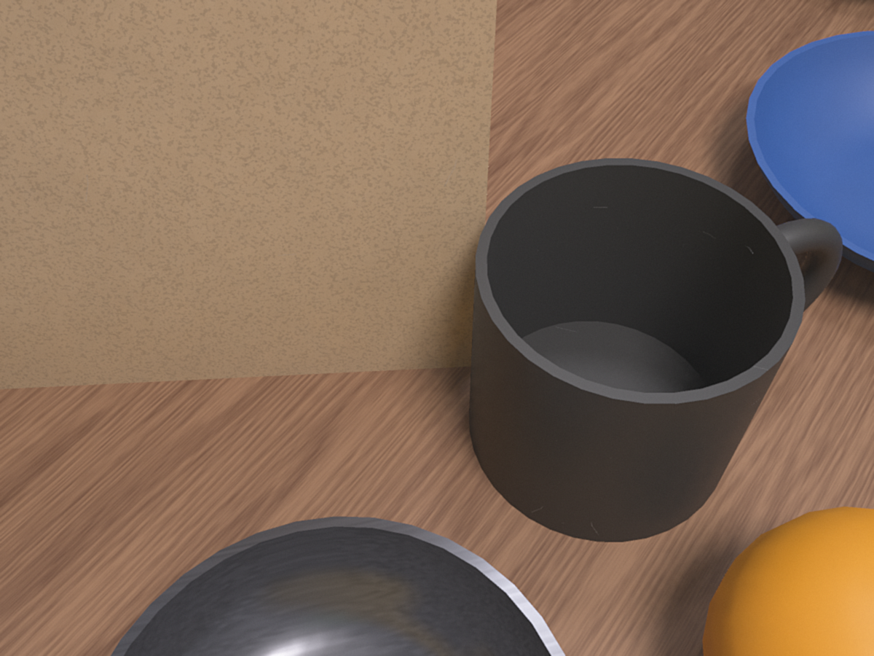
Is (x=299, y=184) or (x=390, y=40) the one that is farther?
(x=299, y=184)

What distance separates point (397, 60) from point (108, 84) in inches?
2.70

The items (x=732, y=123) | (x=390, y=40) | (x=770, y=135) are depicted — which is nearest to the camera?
(x=390, y=40)

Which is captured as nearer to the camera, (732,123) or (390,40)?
(390,40)

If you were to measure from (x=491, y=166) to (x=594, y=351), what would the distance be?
0.105m

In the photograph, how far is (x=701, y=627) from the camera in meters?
0.250

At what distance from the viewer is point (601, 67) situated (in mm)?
411

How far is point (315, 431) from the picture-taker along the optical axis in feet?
0.954

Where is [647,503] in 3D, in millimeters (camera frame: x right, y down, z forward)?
(60, 49, 246)

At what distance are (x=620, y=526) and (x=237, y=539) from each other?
0.380 feet

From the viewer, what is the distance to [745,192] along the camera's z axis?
359 mm

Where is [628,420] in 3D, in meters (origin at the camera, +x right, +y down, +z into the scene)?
(0.046, 0.022, 0.211)

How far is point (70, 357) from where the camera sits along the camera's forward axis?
290mm

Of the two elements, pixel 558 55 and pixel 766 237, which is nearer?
pixel 766 237

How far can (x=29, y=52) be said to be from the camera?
198 millimetres

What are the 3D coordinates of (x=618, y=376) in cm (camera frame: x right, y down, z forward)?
(6.2, 1.7, 29.8)

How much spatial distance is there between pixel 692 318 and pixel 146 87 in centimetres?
18.1

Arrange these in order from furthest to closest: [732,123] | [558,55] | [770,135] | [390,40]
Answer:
[558,55], [732,123], [770,135], [390,40]

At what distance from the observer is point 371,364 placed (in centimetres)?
30.2

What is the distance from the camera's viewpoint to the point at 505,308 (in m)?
0.283

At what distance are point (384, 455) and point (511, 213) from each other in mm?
91

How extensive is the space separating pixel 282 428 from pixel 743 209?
0.160m

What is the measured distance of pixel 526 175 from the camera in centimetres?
36.6
